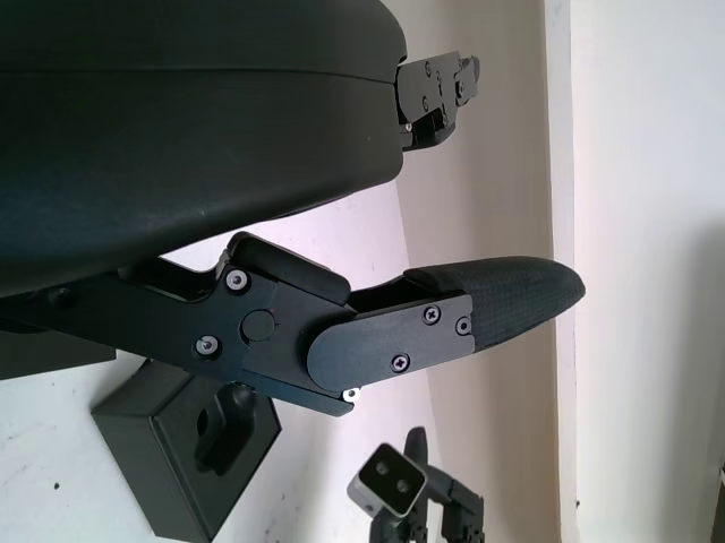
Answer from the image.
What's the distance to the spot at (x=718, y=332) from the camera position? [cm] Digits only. 50
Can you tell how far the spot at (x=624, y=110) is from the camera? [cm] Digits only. 45
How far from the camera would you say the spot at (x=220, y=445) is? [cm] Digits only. 24
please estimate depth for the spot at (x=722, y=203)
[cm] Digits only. 45
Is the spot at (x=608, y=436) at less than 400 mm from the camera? no
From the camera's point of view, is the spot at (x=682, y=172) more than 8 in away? yes
